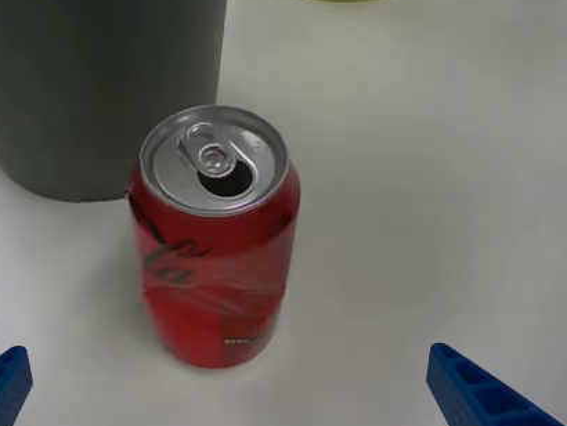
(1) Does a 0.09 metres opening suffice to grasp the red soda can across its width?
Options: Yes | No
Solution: Yes
